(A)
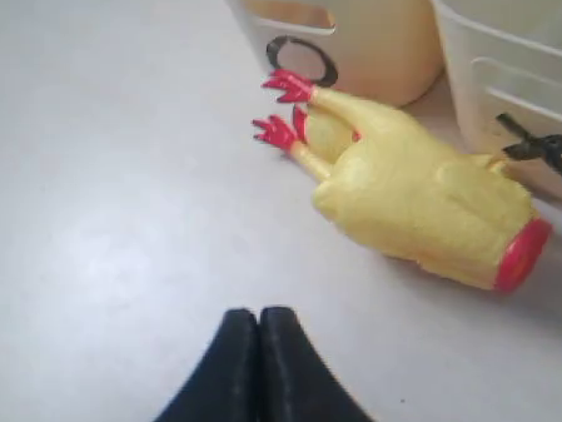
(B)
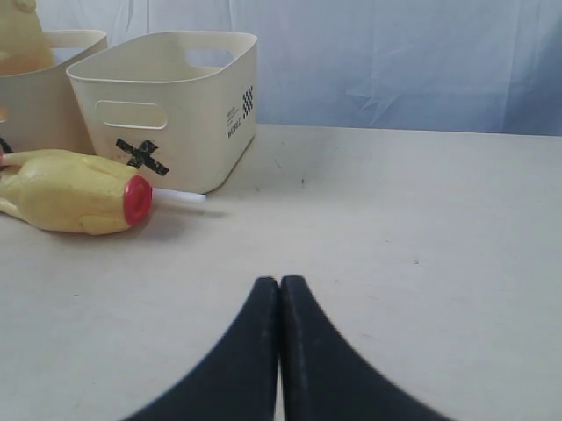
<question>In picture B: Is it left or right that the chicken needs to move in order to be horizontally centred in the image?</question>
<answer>right</answer>
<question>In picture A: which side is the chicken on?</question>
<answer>right</answer>
